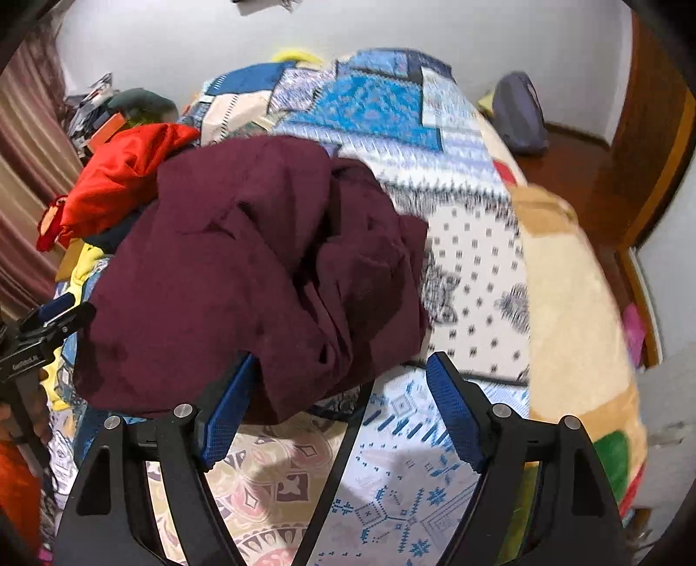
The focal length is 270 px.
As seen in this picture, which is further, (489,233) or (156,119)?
(156,119)

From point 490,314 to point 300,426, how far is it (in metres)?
0.168

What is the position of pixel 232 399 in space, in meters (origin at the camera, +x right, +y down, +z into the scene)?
(-0.037, 0.038, 0.081)

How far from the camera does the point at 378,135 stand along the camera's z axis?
0.346 m

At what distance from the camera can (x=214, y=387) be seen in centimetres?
8.1

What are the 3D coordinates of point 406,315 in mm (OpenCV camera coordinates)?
(40, 17, 157)

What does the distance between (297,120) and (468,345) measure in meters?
0.395

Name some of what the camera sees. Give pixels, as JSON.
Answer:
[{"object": "beige blanket", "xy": [573, 314]}]

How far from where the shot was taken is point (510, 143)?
96.0cm

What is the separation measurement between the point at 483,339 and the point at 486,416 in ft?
0.449

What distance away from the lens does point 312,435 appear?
143mm

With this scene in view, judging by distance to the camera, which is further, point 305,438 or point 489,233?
point 489,233

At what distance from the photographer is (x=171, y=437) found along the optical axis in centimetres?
5.6

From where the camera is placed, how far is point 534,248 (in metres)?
0.213

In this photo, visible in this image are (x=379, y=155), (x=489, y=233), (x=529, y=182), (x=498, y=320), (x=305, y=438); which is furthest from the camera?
(x=529, y=182)

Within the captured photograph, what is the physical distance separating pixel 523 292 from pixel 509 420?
18.0cm

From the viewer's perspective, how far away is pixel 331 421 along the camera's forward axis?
0.150 metres

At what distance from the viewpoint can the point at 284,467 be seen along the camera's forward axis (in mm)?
127
